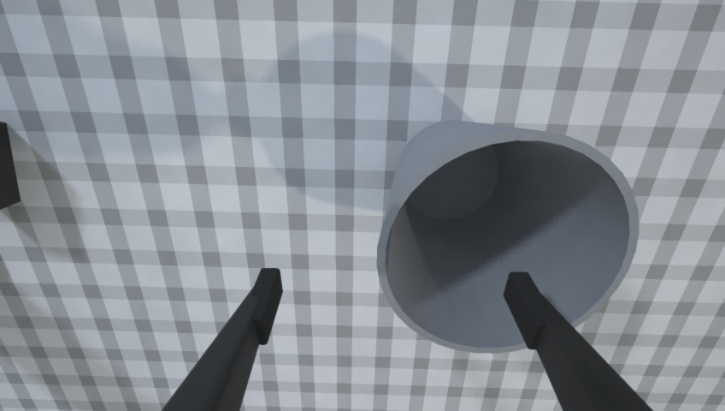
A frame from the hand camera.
Question: Depth to the cup seen at [501, 230], please. Round it.
Answer: Looks like 7 in.

Question: From the camera's point of view, is the spot at pixel [333, 103] more than 14 in away?
Answer: Nope

Question: What's the camera's distance to the spot at pixel [73, 323]? Round it.
Answer: It's 10 in away.

Question: The spot at pixel [22, 406] is further than the spot at pixel [183, 272] by how much? Round it.
Answer: Something like 2 in.

Question: Estimate depth: the spot at pixel [465, 58]. Round it.
Answer: That's 7 in.

